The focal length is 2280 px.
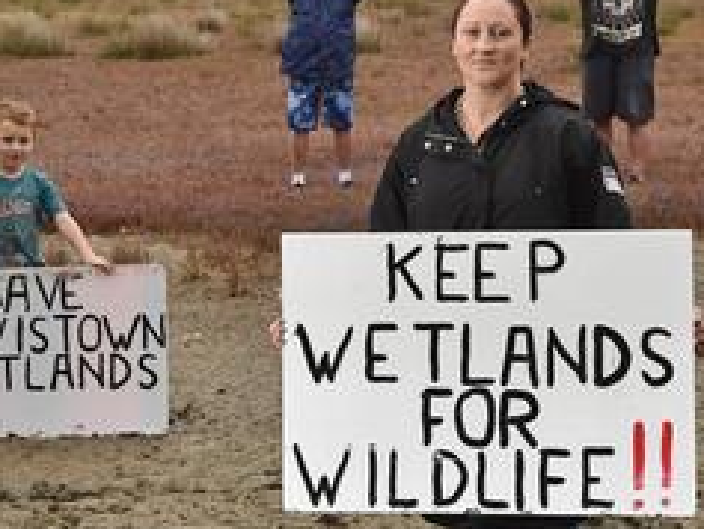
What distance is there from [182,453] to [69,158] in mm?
13173

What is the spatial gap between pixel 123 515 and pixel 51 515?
0.26m

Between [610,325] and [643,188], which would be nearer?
[610,325]

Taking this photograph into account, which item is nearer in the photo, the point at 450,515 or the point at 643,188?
the point at 450,515

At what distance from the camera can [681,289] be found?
17.3 ft

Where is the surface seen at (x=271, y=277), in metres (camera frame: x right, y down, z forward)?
(-0.49, 0.08, 14.04)

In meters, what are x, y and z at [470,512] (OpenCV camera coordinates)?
(0.28, 0.59, 5.45)

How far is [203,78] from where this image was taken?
33.6 m

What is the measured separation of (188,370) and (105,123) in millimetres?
15524

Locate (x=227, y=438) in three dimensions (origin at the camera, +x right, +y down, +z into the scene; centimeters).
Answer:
(-50, 70, 940)

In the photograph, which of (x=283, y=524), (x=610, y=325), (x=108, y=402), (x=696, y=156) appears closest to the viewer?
(x=610, y=325)

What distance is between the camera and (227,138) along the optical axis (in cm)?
2364

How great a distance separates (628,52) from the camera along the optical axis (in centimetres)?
1535

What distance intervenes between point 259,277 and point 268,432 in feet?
15.0

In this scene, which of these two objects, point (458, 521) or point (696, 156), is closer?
point (458, 521)

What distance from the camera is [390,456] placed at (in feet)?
18.1

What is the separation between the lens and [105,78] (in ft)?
111

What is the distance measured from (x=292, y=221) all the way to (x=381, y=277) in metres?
10.6

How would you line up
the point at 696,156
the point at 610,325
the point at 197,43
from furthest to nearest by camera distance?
the point at 197,43, the point at 696,156, the point at 610,325

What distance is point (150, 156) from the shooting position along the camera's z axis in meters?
22.1

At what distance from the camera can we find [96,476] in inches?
345

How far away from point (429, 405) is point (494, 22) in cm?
93

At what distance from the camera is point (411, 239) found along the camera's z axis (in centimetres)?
549
